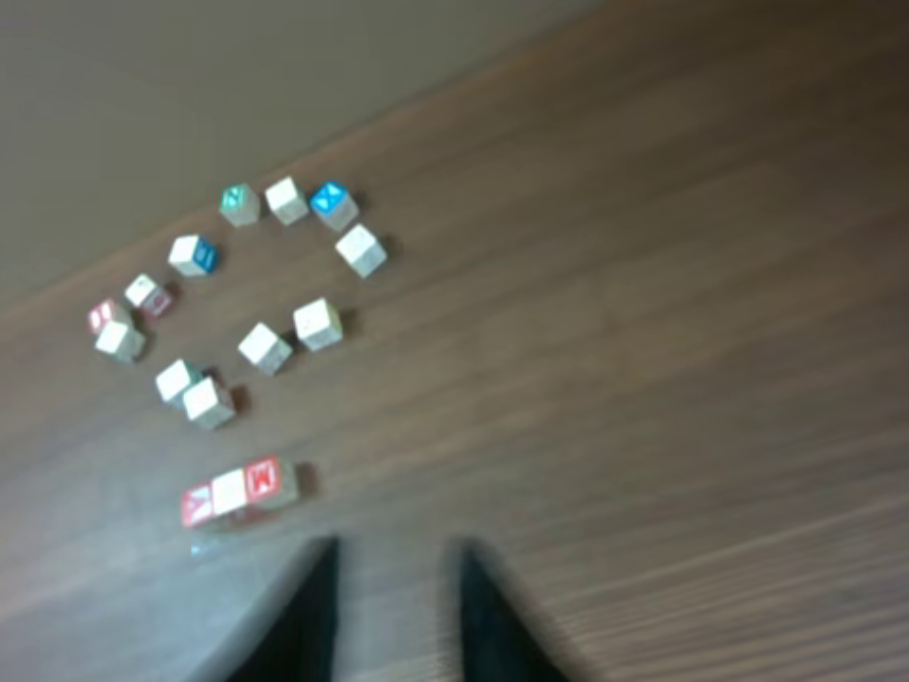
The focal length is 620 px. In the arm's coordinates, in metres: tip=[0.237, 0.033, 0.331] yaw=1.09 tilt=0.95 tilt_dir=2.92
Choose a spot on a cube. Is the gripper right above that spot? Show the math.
Cube: at (317, 319)
Going straight down, the gripper lands at: (585, 636)
Offset right in the image: about -0.191 m
Offset up in the image: about 0.249 m
Image right, in the arm's axes = (cos(yaw), sin(yaw)) = (cos(1.09), sin(1.09)) = (0.462, 0.887)
Image up, in the arm's axes = (-sin(yaw), cos(yaw)) = (-0.887, 0.462)
Move = offset right * image right + offset up * image up = -0.191 * (0.462, 0.887) + 0.249 * (-0.887, 0.462) = (-0.309, -0.054) m
Target = tip + move = (0.237, 0.033) + (-0.309, -0.054) = (-0.072, -0.021) m
Distance to move = sqrt((-0.309)^2 + (-0.054)^2) = 0.314 m
Lined up (within 0.02 m)? 0.314 >= 0.02, so no
